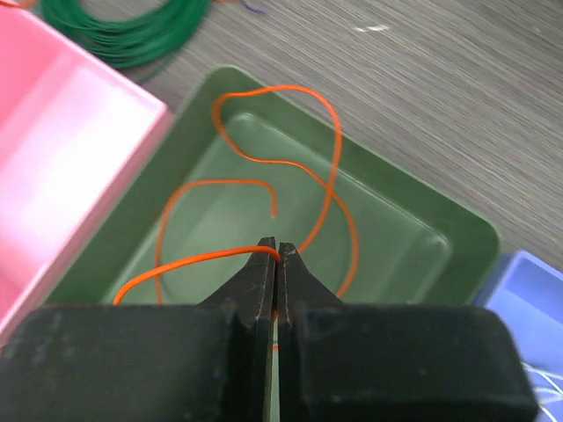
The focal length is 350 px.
> How far laterally do the gripper fingers have to travel to be aligned with the shallow pink plastic tray at x=81, y=127?
Left by 0.151 m
> what is distance of the shallow pink plastic tray at x=81, y=127 to the camera
0.260 m
